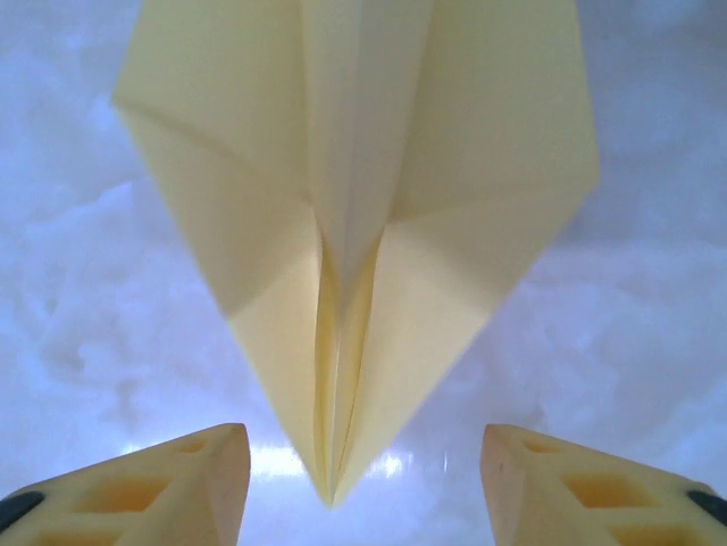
What's the range from the camera to the spot at pixel (140, 255)?
[A] 248 mm
[B] 446 mm
[C] 138 mm
[D] 77 mm
Answer: C
Say the depth of the spot at pixel (414, 212).
[A] 121 mm
[B] 246 mm
Answer: A
Calculate the distance from the spot at pixel (140, 255) to the spot at pixel (494, 490).
[A] 56 mm
[B] 536 mm
[C] 119 mm
[D] 252 mm
Answer: C
Need the closer of the spot at pixel (67, 23) and the spot at pixel (494, 490) to the camera.
[A] the spot at pixel (67, 23)
[B] the spot at pixel (494, 490)
Answer: B
